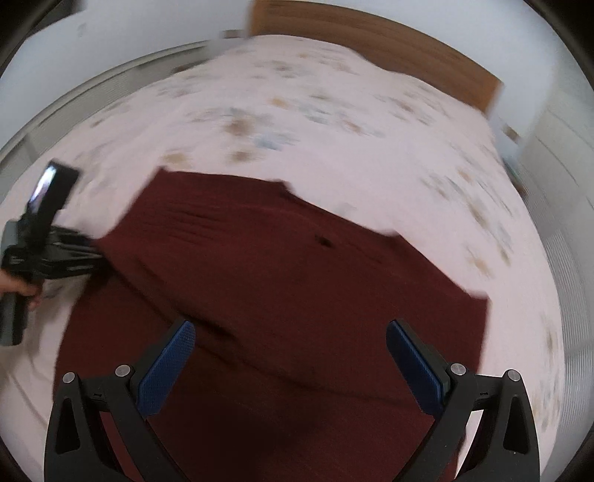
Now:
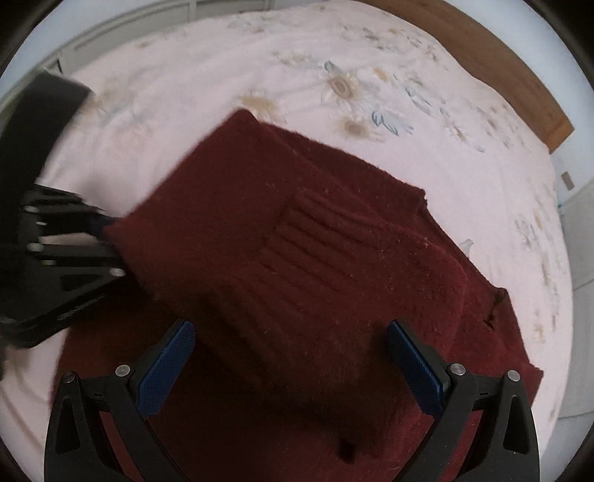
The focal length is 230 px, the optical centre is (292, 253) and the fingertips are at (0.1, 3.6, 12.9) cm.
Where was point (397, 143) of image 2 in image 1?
[278, 156]
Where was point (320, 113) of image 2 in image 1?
[217, 152]
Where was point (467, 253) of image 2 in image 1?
[343, 214]
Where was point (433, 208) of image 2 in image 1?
[306, 190]
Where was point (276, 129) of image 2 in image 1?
[183, 173]
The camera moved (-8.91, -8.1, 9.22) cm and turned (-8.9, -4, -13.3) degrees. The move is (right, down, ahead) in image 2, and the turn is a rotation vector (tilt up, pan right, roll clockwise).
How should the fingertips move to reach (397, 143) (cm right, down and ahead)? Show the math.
In image 1: (278, 156)
Lens distortion: too large to triangulate
Depth ≈ 24.5 cm
Right of the camera ≈ 13.2 cm
Down from the camera ≈ -14.0 cm
From the fingertips = (right, down, depth) − fingertips = (13.2, -14.0, 24.5) − (0.1, 3.6, 12.9) = (13.1, -17.6, 11.6) cm
Between the fingers? no
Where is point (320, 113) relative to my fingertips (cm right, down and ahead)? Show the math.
In image 1: (217, 152)
Lens distortion: too large to triangulate
Depth ≈ 23.5 cm
Right of the camera ≈ 3.4 cm
Down from the camera ≈ -16.8 cm
From the fingertips = (right, down, depth) − fingertips = (3.4, -16.8, 23.5) − (0.1, 3.6, 12.9) = (3.3, -20.4, 10.6) cm
Between the fingers? no
